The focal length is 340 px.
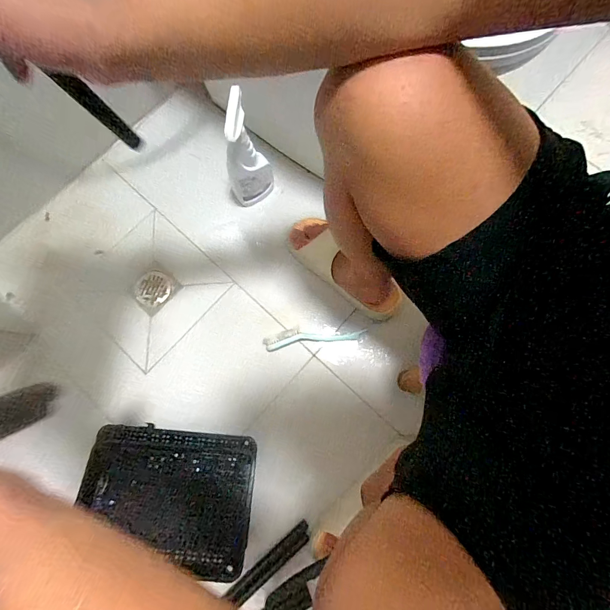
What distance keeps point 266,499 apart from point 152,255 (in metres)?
0.586

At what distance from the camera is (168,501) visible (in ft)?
2.131

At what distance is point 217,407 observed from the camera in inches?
28.69

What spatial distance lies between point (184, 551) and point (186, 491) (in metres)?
0.096

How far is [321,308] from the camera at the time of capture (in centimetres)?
78.3

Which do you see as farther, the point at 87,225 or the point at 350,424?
the point at 87,225

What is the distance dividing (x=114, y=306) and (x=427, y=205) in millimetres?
730

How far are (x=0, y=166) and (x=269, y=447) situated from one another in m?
0.843

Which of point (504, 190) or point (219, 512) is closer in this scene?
point (504, 190)

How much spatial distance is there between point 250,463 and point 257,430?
0.066 m

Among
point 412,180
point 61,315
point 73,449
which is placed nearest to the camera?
point 412,180

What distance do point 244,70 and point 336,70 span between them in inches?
2.93

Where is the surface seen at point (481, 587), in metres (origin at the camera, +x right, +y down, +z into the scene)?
(0.140, 0.223, 0.267)

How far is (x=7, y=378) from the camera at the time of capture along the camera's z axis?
69.9 centimetres

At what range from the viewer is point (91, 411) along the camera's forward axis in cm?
69.5

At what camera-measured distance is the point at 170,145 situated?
832 mm

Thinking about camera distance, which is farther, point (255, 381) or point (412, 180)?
point (255, 381)

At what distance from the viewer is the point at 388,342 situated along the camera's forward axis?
742 mm

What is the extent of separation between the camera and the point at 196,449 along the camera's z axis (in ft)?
2.295

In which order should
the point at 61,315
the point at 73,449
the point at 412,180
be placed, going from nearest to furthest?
the point at 412,180 < the point at 73,449 < the point at 61,315

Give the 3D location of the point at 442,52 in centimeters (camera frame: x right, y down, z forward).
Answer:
(10.5, -19.4, 25.9)

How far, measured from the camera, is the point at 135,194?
0.846 metres

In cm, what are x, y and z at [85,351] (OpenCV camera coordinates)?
(-48.9, 10.4, 75.2)
